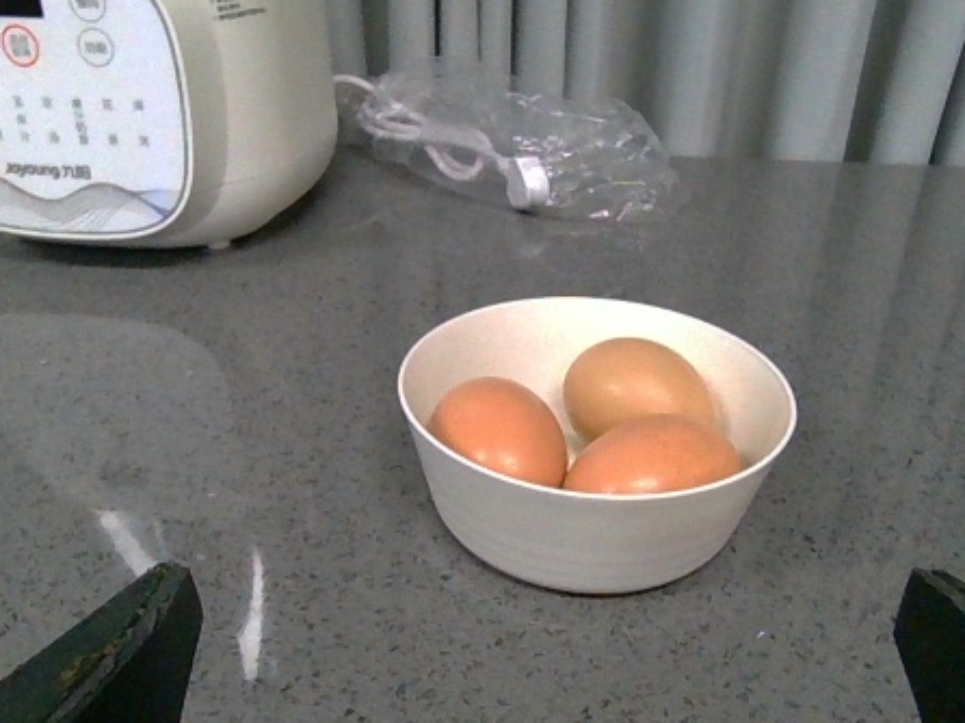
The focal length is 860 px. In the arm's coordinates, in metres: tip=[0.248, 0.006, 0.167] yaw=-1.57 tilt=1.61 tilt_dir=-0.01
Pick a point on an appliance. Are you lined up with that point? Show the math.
Appliance: at (104, 63)
Where the gripper would land, going straight down: below the picture
Gap right in the picture ≈ -0.171 m
Gap up in the picture ≈ 0.342 m
Picture right, in the arm's axes = (cos(yaw), sin(yaw)) = (cos(-1.57), sin(-1.57)) = (0.001, -1.000)
Picture up, in the arm's axes = (-sin(yaw), cos(yaw)) = (1.000, 0.001)
Move = gap right × picture right + gap up × picture up = -0.171 × (0.001, -1.000) + 0.342 × (1.000, 0.001) = (0.342, 0.171) m
Goal = tip + move = (0.248, 0.006) + (0.342, 0.171) = (0.590, 0.177) m
Length of the move = √(0.342² + 0.171²) = 0.382 m
Lined up (within 0.02 m)? 0.382 ≥ 0.02, so no
